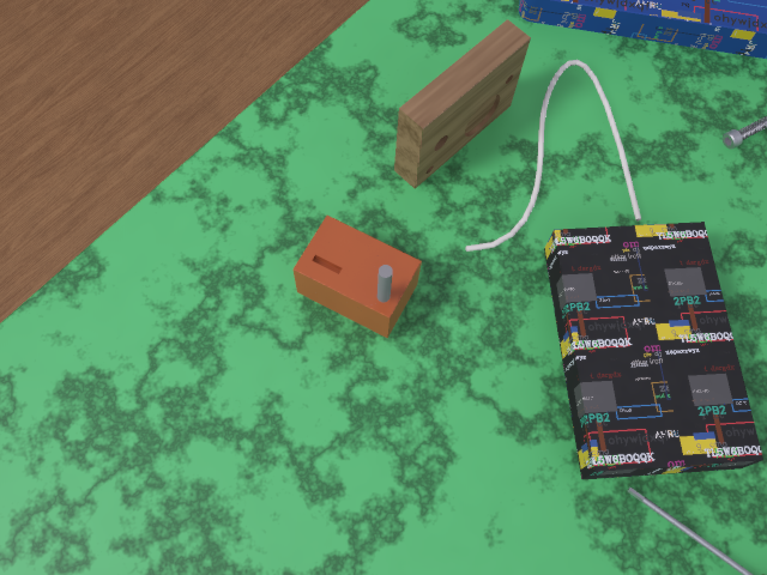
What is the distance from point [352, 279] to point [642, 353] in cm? 18.0
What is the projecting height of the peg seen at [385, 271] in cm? 3.8
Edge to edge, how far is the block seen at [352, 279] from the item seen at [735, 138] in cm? 24.8
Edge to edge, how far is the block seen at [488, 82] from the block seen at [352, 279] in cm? 6.3
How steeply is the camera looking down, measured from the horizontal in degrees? 68
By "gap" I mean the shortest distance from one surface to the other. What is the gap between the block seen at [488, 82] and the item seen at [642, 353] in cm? 9.2
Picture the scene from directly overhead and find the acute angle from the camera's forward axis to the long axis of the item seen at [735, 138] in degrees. 57
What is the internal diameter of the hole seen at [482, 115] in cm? 3.5
